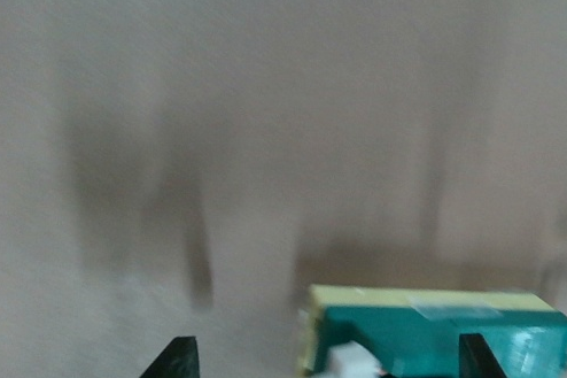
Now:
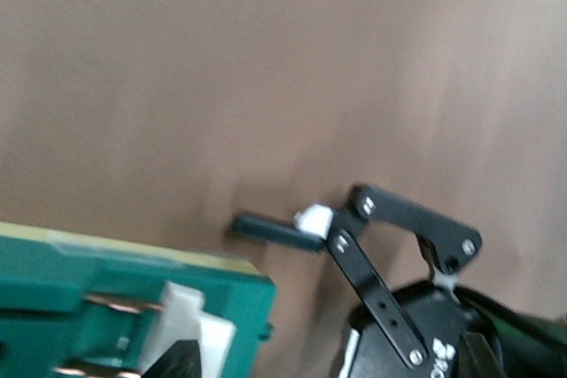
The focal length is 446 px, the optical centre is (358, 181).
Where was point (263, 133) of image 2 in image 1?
[545, 183]
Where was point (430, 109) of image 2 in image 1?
out of view
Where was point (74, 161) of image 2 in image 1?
[410, 235]
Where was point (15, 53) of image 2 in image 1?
[372, 162]
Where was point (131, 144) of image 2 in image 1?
[447, 213]
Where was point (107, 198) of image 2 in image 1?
[431, 259]
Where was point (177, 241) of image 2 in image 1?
[479, 285]
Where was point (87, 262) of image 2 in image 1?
[446, 325]
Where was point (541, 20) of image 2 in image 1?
out of view
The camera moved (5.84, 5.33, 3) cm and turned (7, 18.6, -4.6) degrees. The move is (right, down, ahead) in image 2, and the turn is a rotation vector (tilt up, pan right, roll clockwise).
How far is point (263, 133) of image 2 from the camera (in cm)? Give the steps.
Match in image 1: (545, 183)
Lens distortion: small
Without the rotation = (545, 183) rotated by (-7, -18.6, 4.6) degrees = (388, 244)
Disparity in x = 388 - 263 = 125 px
Pixels from centre = 388 - 358 = 30 px
Depth = (focal length · move right - pixels from centre · move ahead) / disparity = (446 · 5.84 - 30 · 3) / 125 = (2604.64 - 90) / 125 = 2514.64 / 125 = 20.1 cm
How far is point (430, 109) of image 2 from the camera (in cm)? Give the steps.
Match in image 1: out of view, so can't triangulate
Depth by eye ≈ 25.7 cm
